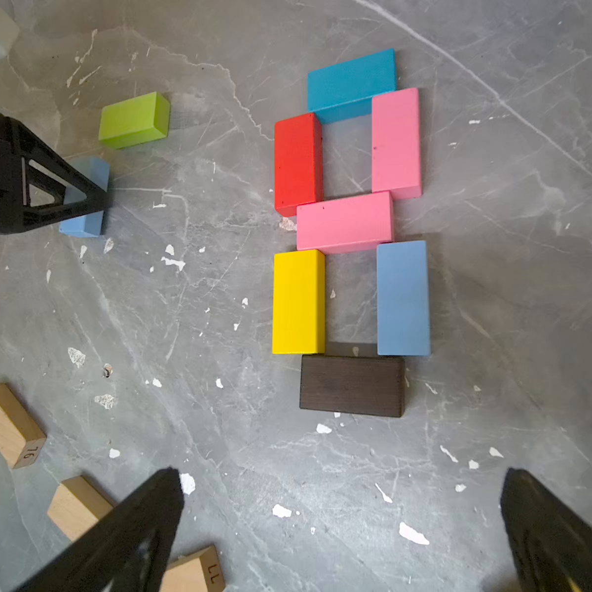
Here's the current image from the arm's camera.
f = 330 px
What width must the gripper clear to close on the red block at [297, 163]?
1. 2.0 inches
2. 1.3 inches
2.
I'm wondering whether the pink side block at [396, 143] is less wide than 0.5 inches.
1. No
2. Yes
1.
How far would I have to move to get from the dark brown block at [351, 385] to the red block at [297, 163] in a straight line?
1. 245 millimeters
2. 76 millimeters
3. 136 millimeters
3.
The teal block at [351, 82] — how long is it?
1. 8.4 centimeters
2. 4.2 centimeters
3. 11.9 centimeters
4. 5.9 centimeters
4.
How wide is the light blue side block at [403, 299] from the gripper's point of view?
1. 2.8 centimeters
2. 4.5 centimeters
1.
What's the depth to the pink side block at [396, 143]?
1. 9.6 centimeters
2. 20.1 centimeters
2.
